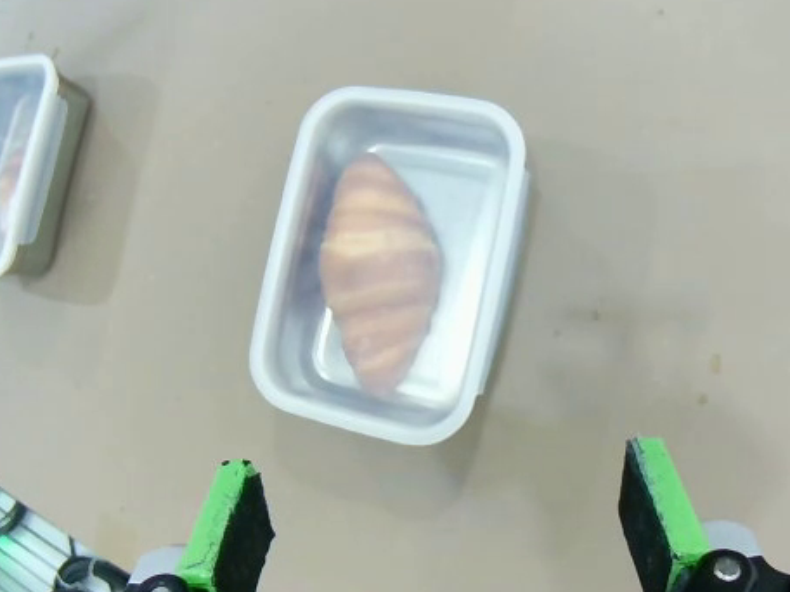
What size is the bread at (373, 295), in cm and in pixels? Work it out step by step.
Physical size ≈ 12.1 cm
Opposite edges: (354, 371), (403, 180)
Size in pixels = √((403 - 354)² + (371 - 180)²) = 197 px
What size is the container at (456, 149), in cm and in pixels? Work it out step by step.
Physical size ≈ 19.9 cm
Opposite edges: (354, 429), (430, 93)
Size in pixels = √((430 - 354)² + (429 - 93)²) = 344 px
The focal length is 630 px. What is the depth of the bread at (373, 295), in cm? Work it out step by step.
Distance = focal length × physical size / size in pixels = 630 × 12.1 / 197 = 38.7 cm
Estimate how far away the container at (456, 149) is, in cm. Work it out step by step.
Distance = focal length × physical size / size in pixels = 630 × 19.9 / 344 = 36.4 cm
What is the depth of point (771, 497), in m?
0.338
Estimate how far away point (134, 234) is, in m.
0.447
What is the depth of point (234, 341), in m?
0.422
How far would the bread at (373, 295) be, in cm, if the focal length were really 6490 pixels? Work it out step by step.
Distance = focal length × physical size / size in pixels = 6490 × 12.1 / 197 = 398.6 cm
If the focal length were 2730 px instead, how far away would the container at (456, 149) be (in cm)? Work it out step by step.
Distance = focal length × physical size / size in pixels = 2730 × 19.9 / 344 = 157.9 cm
